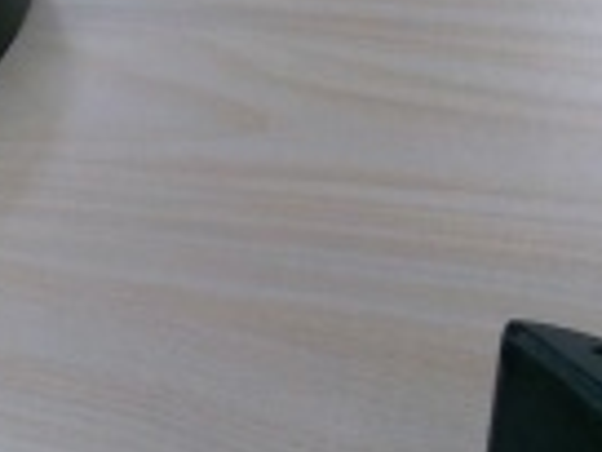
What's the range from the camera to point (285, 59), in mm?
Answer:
242
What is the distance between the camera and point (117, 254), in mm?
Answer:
203
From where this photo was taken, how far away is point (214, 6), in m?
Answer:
0.257
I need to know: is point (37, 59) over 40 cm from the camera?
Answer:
no
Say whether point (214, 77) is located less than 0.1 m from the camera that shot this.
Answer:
no
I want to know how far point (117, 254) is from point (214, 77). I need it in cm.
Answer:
5.8
